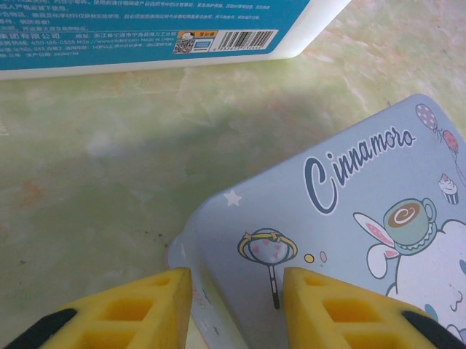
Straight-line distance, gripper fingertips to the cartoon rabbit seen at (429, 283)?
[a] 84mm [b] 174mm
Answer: [a] 84mm
